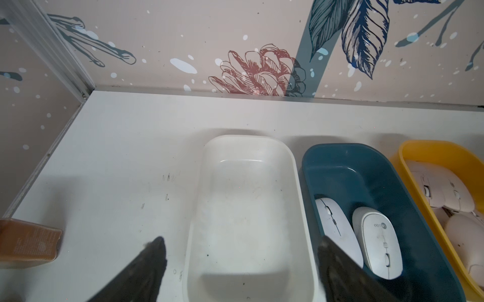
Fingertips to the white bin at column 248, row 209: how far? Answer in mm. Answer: 216 mm
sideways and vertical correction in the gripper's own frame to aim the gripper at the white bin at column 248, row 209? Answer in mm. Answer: 14 mm right / 142 mm down
